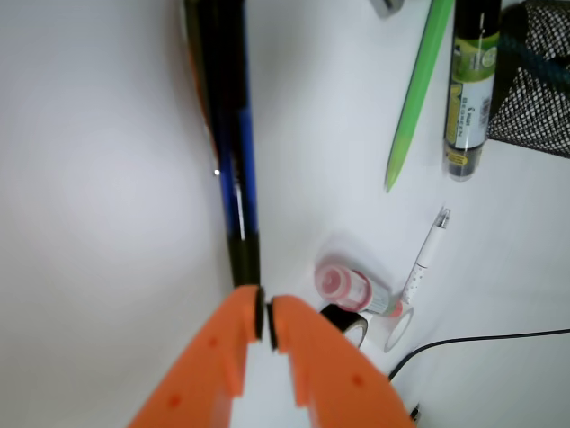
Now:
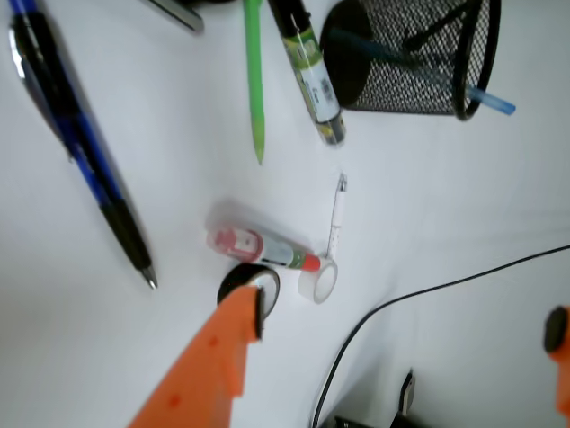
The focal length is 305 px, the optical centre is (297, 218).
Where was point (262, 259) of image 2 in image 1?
[365, 309]
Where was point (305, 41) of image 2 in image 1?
[487, 48]
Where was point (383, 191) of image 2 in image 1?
[464, 228]
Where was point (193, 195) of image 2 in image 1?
[315, 225]
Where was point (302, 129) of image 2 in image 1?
[430, 152]
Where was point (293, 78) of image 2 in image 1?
[444, 91]
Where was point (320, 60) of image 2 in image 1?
[492, 75]
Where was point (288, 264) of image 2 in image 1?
[380, 313]
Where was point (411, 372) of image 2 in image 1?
[417, 407]
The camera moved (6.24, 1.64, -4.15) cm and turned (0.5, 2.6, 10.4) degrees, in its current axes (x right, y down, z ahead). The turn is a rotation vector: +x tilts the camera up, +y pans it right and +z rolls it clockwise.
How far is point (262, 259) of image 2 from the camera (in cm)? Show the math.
Match in image 1: (365, 309)
Lens distortion: small
Without the rotation = (365, 309) rotated by (-0.5, -2.6, -10.4) degrees = (366, 299)
Parallax in x = 366 - 262 = 104 px
Pixels from centre = 366 - 297 = 69 px
Depth = (focal length × move right - pixels from centre × move ahead) / parallax = (305 × 6.24 - 69 × (-4.15)) / 104 = (1903.2 - (-286.35)) / 104 = 2189.55 / 104 = 21.1 cm
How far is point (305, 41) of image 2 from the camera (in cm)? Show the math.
Match in image 1: (487, 48)
Lens distortion: small
Without the rotation = (487, 48) rotated by (-0.5, -2.6, -10.4) degrees = (435, 26)
Parallax in x = 435 - 305 = 130 px
Pixels from centre = 435 - 297 = 138 px
Depth = (focal length × move right - pixels from centre × move ahead) / parallax = (305 × 6.24 - 138 × (-4.15)) / 130 = (1903.2 - (-572.7)) / 130 = 2475.9 / 130 = 19.0 cm
